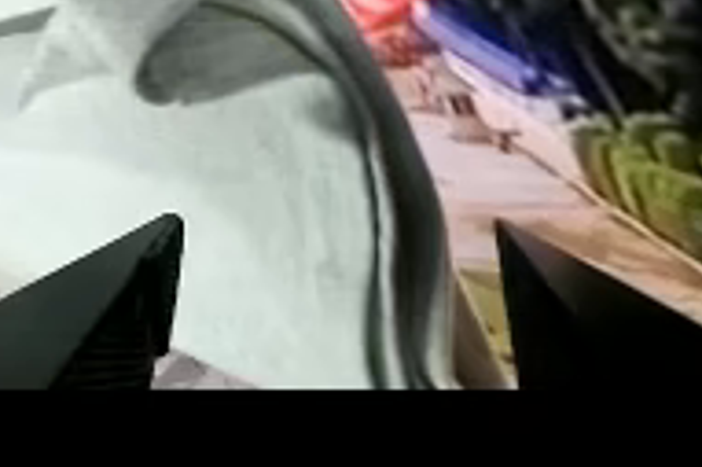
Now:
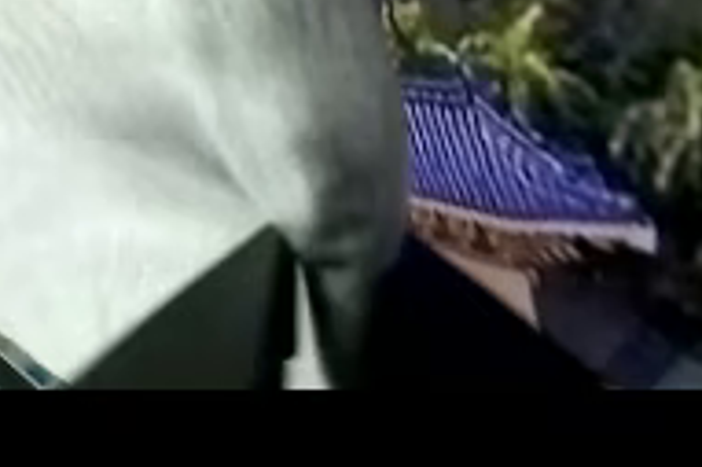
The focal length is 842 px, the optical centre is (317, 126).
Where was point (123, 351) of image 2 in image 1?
on the gripper
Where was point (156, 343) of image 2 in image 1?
on the gripper
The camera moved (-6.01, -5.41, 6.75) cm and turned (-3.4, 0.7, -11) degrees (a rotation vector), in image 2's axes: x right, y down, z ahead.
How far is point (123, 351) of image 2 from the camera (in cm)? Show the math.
Match in image 1: it moves with the camera, so can't triangulate
Estimated depth ~ 10.7 cm
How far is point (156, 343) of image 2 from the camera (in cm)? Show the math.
Match in image 1: it moves with the camera, so can't triangulate
Estimated depth ~ 10.8 cm
